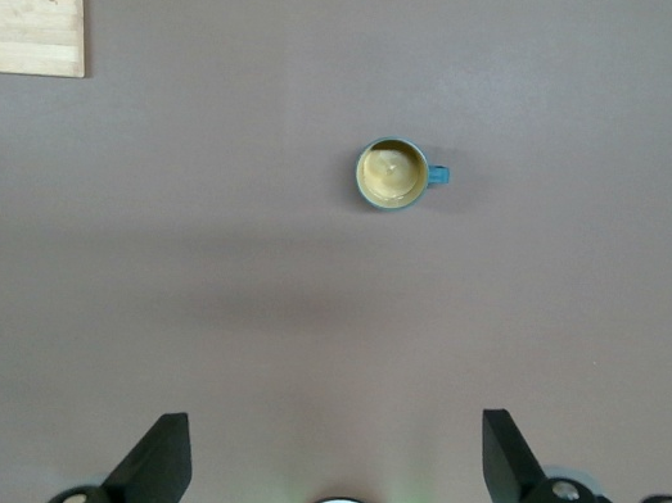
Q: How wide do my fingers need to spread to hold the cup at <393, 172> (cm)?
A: 9.1
